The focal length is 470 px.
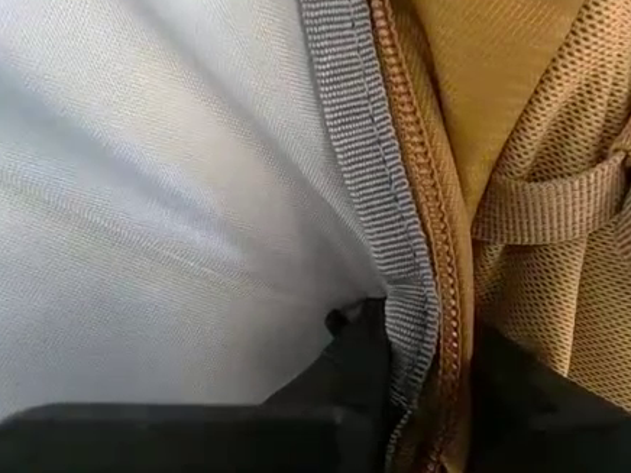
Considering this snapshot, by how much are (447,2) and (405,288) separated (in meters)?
0.05

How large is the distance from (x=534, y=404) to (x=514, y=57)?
0.06 metres

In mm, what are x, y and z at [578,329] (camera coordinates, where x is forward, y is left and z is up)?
(98, -59, -21)

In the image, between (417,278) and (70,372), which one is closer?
(417,278)

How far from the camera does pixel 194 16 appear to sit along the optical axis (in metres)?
0.09

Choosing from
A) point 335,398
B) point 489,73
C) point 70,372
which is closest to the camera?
point 335,398

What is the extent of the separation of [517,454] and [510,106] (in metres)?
0.06

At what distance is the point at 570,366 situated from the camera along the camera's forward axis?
0.325 ft

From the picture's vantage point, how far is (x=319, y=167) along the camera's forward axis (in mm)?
101

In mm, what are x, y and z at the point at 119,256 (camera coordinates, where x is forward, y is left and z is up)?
(111, 44, -5)

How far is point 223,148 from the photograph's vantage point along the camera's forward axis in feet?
0.34

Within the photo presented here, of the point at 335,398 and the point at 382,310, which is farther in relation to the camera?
the point at 382,310

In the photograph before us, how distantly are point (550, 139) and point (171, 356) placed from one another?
97 mm

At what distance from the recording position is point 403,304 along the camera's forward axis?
0.09 m

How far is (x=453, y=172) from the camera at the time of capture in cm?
8.6

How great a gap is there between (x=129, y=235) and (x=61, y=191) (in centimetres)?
1.6

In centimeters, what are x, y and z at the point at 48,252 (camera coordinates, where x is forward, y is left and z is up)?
(11.1, 5.9, -0.4)

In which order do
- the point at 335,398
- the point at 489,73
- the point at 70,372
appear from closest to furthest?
the point at 335,398 < the point at 489,73 < the point at 70,372

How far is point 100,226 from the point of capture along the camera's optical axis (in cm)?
10.9

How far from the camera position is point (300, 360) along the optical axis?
0.11 metres

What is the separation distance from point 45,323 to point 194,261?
3.7 cm

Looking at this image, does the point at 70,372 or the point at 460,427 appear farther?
the point at 70,372

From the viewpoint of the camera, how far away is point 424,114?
0.279 feet
